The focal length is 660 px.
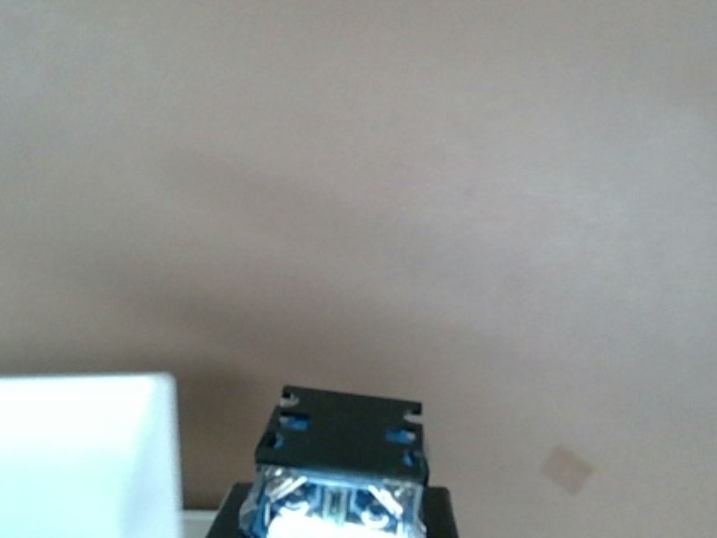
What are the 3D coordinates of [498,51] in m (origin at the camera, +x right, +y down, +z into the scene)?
(0.094, -0.145, 0.439)

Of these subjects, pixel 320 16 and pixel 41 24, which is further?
pixel 41 24

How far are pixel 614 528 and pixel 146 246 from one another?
381 mm

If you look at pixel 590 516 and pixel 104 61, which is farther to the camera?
pixel 104 61

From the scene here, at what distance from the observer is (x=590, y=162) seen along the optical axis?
43.1 cm

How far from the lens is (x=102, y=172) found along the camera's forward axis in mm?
483

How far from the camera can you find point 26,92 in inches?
19.33

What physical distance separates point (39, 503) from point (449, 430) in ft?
0.871

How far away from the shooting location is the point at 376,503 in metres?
0.136

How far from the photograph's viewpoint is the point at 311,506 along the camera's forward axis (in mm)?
137

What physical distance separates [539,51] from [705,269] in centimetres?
18.1

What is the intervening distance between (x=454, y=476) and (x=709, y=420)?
17.4cm

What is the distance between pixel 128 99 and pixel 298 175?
0.447ft

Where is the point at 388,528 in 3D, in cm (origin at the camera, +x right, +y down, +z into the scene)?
(0.6, 5.4, 13.5)

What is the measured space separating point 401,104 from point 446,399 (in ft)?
0.671

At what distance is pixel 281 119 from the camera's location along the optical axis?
1.517 ft

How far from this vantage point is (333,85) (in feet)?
1.497

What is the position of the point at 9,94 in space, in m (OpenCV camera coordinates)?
(-0.256, -0.128, 0.493)

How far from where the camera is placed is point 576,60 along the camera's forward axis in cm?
43.1

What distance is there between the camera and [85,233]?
0.486 metres

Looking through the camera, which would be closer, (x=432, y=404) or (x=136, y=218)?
(x=432, y=404)
